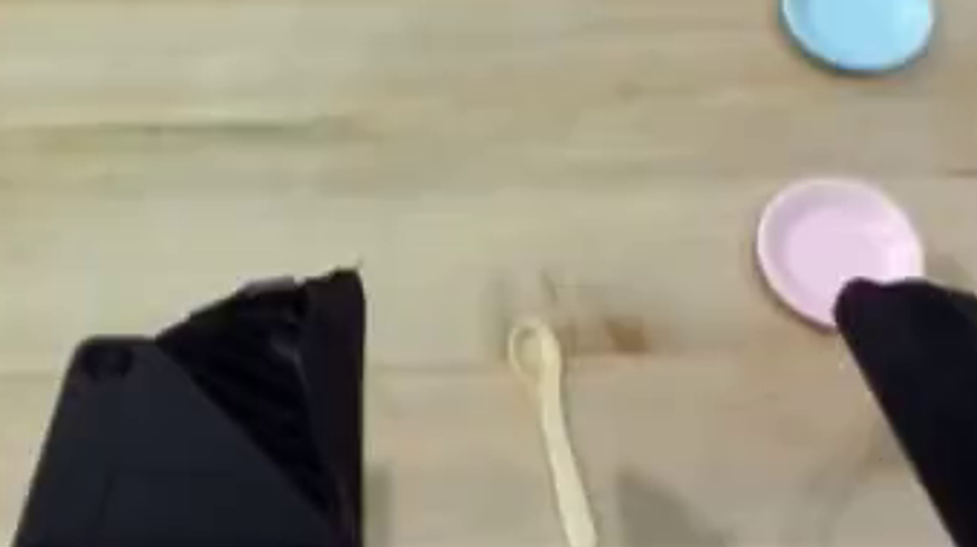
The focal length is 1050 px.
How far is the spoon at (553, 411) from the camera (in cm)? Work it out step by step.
Physical span ≈ 10.9 cm
Opposite edges: (524, 319), (596, 544)
Span in the image = sqrt((596 - 524)^2 + (544 - 319)^2) = 236 px
Depth = focal length * physical span / span in the image = 1050 * 10.9 / 236 = 48.5 cm
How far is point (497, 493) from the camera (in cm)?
48.5
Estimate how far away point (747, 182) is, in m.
0.540
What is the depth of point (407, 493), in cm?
48.6
